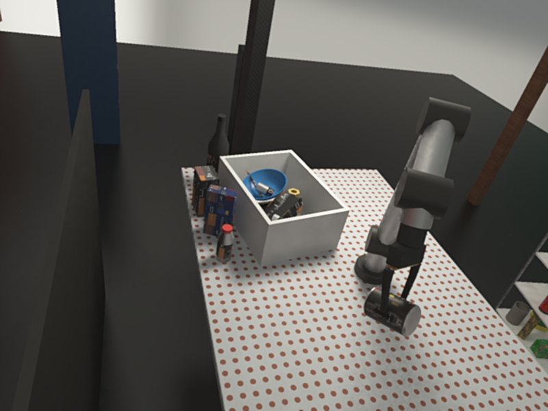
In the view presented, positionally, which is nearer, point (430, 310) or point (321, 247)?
point (430, 310)

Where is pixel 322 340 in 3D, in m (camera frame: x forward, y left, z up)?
(1.147, -0.131, -0.366)

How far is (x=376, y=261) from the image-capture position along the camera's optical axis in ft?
4.371

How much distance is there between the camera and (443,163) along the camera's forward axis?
91.2cm

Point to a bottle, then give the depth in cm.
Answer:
(225, 244), 128.0 cm

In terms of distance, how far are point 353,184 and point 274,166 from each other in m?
0.416

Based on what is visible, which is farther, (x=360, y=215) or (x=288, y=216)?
(x=360, y=215)

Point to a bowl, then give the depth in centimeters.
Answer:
[268, 179], 154.1 centimeters

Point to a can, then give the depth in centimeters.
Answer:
[395,314], 92.0 centimeters

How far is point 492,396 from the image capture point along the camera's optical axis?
1096 millimetres

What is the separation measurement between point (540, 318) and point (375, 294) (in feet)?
5.653

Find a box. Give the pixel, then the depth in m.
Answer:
(283, 206), 1.439 m

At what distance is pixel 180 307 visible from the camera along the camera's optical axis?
2.083 metres

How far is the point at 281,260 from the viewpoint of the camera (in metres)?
1.372

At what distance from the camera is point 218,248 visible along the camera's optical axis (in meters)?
1.300

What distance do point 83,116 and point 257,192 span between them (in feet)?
2.009

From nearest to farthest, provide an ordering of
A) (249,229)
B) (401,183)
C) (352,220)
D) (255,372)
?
(401,183), (255,372), (249,229), (352,220)

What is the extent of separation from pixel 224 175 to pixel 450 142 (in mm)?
798

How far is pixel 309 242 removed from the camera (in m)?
1.386

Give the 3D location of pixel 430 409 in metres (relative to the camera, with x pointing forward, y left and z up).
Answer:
(1.033, -0.383, -0.501)

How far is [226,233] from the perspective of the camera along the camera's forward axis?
1.268 meters
